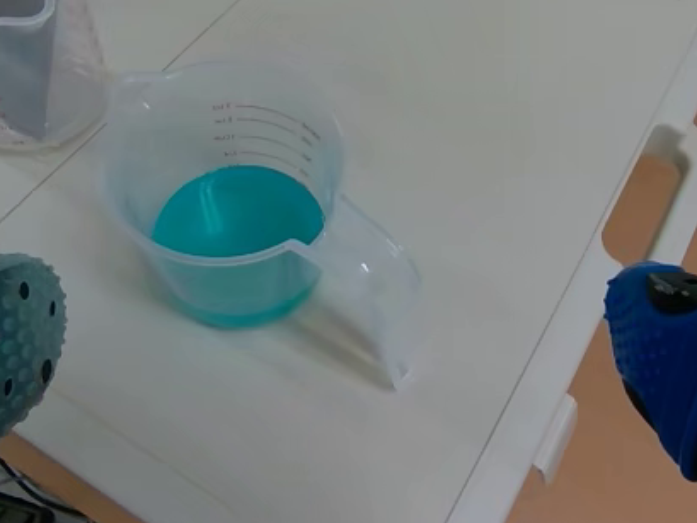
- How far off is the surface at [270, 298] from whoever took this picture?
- It's about 31.0 cm away.
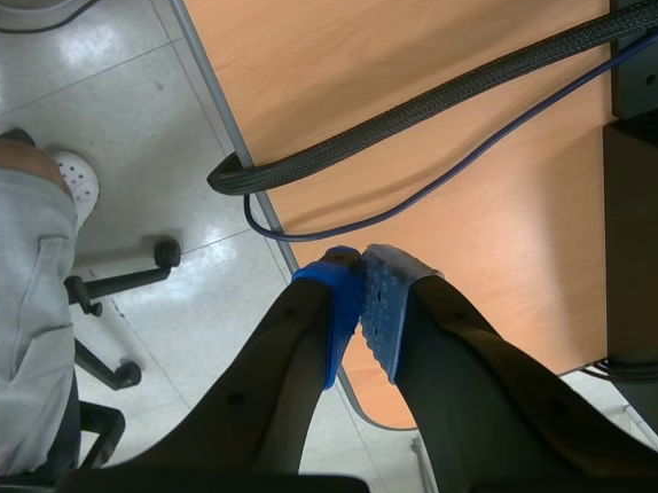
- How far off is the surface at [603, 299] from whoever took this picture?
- It's about 38.3 cm away.
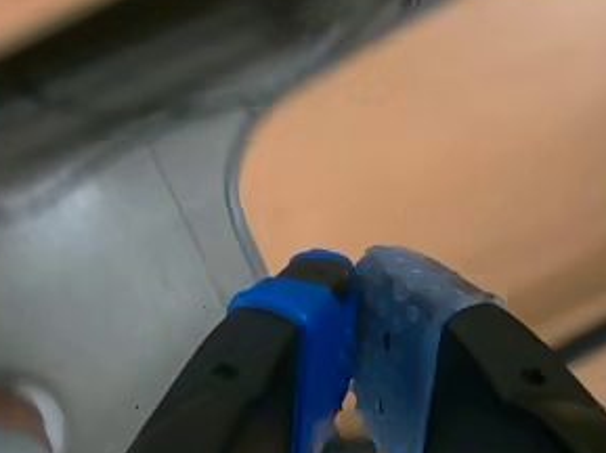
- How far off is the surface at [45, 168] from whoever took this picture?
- It's about 116.9 cm away.
